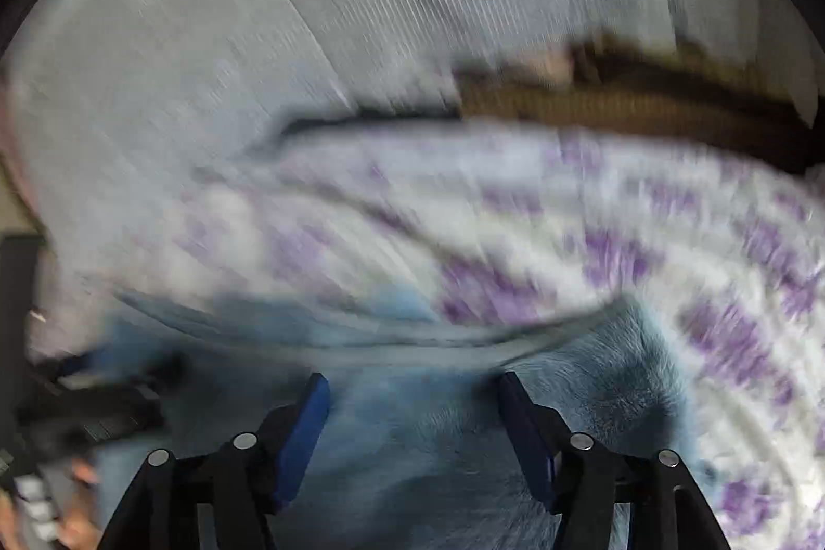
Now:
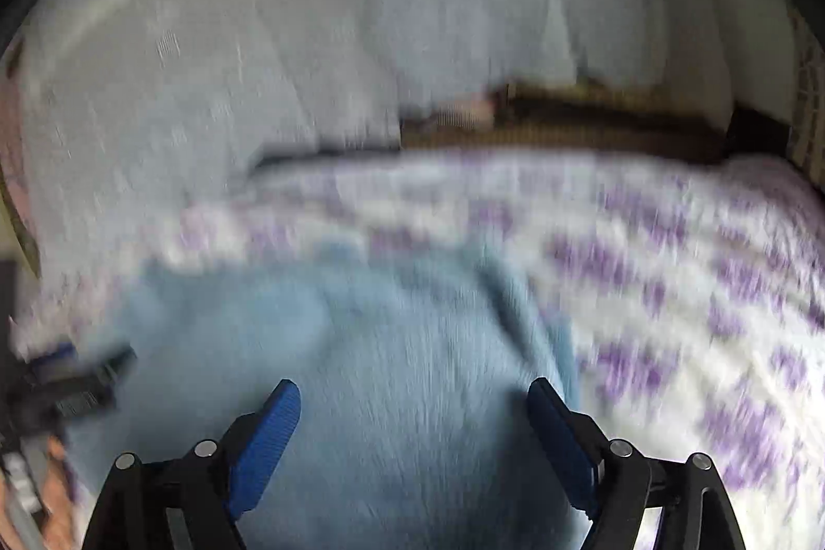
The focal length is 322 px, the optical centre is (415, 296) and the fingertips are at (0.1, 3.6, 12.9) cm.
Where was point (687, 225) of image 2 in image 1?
[813, 283]
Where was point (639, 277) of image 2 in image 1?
[773, 370]
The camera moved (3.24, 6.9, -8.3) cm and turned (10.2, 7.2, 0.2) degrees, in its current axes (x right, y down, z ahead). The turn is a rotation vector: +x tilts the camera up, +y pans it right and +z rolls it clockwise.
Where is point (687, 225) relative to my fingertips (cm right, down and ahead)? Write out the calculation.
Same point in image 1: (813, 283)
Lens distortion: too large to triangulate
Depth ≈ 19.6 cm
Right of the camera ≈ 23.2 cm
Down from the camera ≈ -6.1 cm
From the fingertips = (right, down, depth) − fingertips = (23.2, -6.1, 19.6) − (0.1, 3.6, 12.9) = (23.1, -9.7, 6.7) cm
Between the fingers? no
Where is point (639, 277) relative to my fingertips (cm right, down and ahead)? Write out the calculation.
Same point in image 1: (773, 370)
Lens distortion: too large to triangulate
Depth ≈ 18.5 cm
Right of the camera ≈ 15.6 cm
Down from the camera ≈ -1.3 cm
From the fingertips = (right, down, depth) − fingertips = (15.6, -1.3, 18.5) − (0.1, 3.6, 12.9) = (15.5, -4.9, 5.6) cm
Between the fingers? no
